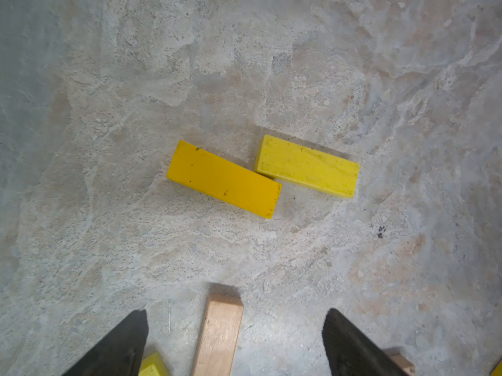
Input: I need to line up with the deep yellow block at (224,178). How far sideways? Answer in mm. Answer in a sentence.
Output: Taken left-right from the claw, the deep yellow block at (224,178) is located 9 mm left.
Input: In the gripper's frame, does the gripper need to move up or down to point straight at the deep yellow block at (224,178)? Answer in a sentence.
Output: For pointing at the deep yellow block at (224,178), the required vertical shift in gripper coordinates is up.
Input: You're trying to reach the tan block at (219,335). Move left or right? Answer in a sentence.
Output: From the hand's current position, the tan block at (219,335) is to the left.
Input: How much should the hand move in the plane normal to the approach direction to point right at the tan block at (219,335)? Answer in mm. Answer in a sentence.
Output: The alignment correction needed for the tan block at (219,335) in the gripper frame is 12 mm left and 76 mm down.
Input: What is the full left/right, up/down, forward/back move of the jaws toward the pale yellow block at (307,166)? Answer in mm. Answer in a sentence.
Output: Seen from the gripper's frame, the fingertips reach the pale yellow block at (307,166) by moving 59 mm right, 32 mm up and 101 mm forward.
